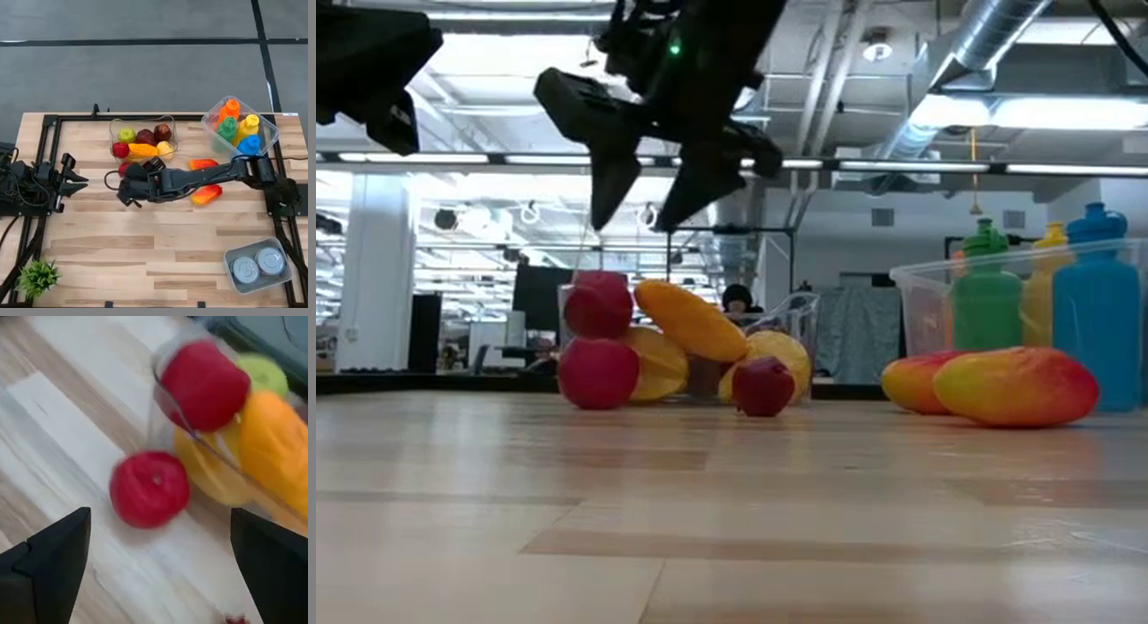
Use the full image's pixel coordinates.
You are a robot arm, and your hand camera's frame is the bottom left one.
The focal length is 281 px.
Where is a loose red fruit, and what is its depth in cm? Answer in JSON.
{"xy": [150, 488], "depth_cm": 20.9}
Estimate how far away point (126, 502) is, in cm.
21.2
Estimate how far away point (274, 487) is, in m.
0.18
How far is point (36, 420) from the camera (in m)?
0.28
